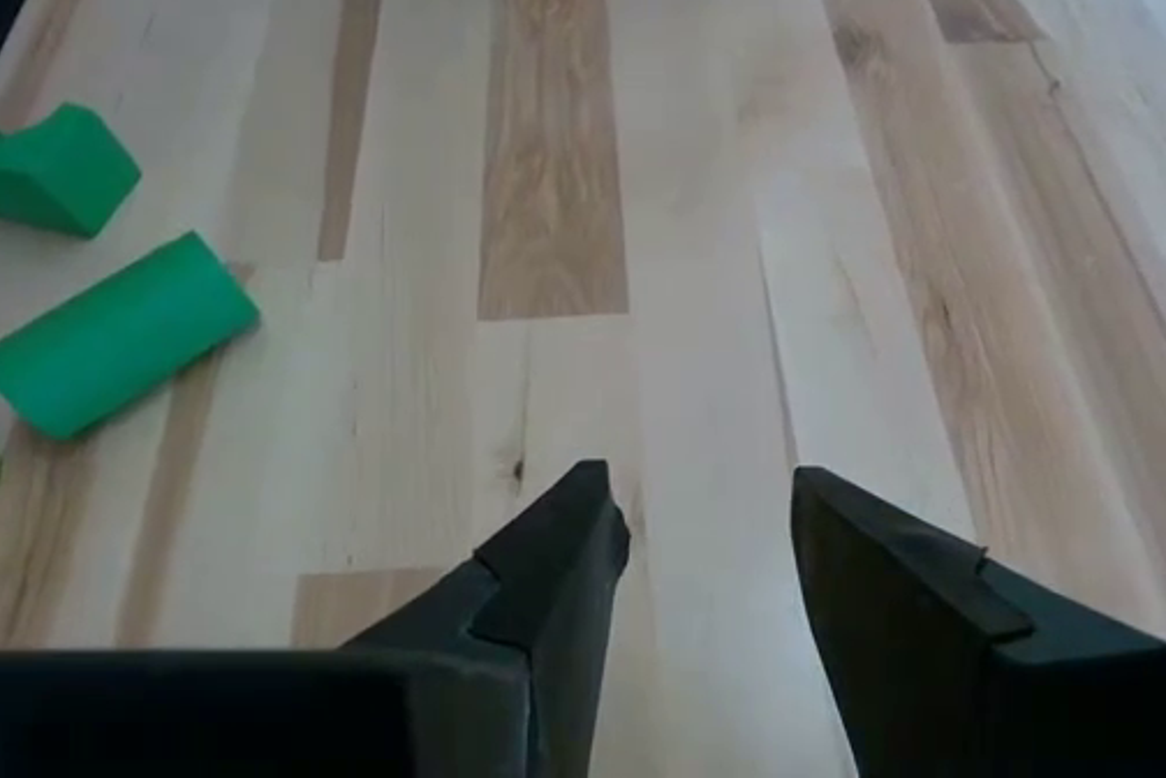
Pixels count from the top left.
In top-left-origin pixel coordinates, is the y of the green cylinder at 116,332 minus the y of the green arch negative or positive? -> positive
Suppose another picture is butted against this photo's left edge. Is the green arch nearer that shared border than the opposite edge? -> yes
